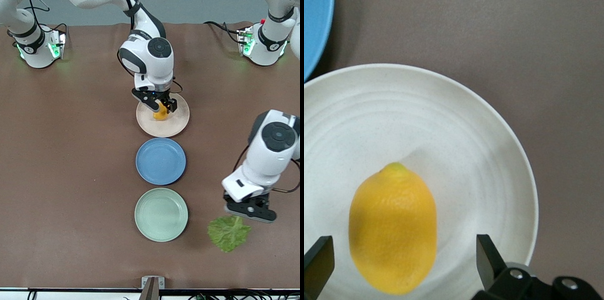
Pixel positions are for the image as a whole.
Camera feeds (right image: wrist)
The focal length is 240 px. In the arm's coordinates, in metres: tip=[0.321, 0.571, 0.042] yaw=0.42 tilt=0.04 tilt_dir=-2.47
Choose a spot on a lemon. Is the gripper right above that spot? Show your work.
Lemon: pixel (393, 228)
Going straight down, the gripper lands at: (405, 239)
Offset right in the picture ≈ -0.006 m
Offset up in the picture ≈ 0.013 m
Picture right, in the arm's axes = (cos(yaw), sin(yaw)) = (cos(0.42), sin(0.42)) = (0.913, 0.408)
Picture up, in the arm's axes = (-sin(yaw), cos(yaw)) = (-0.408, 0.913)
Move = offset right × picture right + offset up × picture up = -0.006 × (0.913, 0.408) + 0.013 × (-0.408, 0.913) = (-0.011, 0.009) m
New position = tip + move = (0.321, 0.571) + (-0.011, 0.009) = (0.310, 0.580) m
Length of the move = √((-0.011)² + 0.009²) = 0.014 m
Lined up (within 0.02 m)? 0.014 < 0.02, so yes
